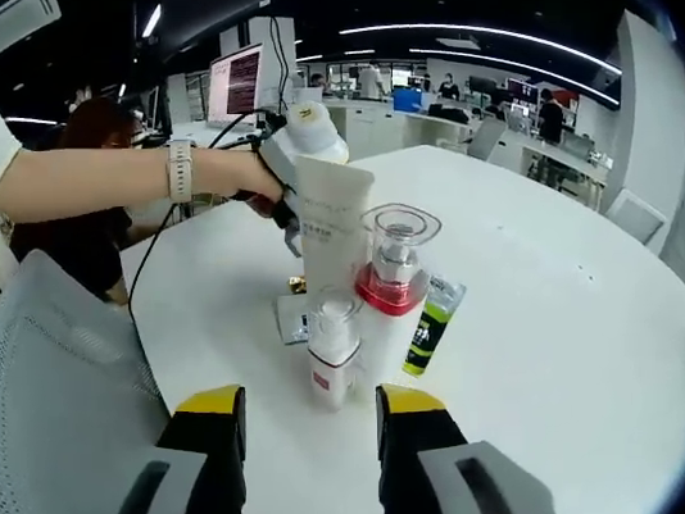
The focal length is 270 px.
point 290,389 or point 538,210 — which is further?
point 538,210

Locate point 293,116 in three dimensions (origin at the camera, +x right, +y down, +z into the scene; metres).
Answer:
(-0.040, -0.125, 0.213)

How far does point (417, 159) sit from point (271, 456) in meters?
0.906

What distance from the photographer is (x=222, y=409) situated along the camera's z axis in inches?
3.13

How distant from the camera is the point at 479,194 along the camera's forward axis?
0.629 metres

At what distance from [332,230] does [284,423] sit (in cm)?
16.6

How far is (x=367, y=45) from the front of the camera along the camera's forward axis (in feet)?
13.568

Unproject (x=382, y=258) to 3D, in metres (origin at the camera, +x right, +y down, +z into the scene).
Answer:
(0.022, 0.001, 0.146)

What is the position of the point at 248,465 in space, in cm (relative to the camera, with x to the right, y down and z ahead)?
(-7.1, 16.8, 16.0)

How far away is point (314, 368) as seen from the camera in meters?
0.178

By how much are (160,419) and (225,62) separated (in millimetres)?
869

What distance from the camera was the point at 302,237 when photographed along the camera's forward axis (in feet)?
0.616

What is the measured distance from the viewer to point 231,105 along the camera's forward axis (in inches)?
24.76

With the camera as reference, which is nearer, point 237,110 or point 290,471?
point 290,471

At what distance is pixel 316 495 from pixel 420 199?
22.22 inches

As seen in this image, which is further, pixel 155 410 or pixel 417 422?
pixel 155 410

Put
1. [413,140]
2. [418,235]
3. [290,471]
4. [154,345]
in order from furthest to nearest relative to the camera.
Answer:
[413,140] → [154,345] → [290,471] → [418,235]

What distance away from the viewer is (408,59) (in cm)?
421.3

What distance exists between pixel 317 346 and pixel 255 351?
0.127 metres

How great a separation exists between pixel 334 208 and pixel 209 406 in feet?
0.406

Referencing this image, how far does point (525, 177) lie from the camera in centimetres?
83.4

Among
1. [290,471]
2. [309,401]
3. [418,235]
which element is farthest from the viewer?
[309,401]

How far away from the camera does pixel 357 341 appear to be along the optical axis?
16.6cm
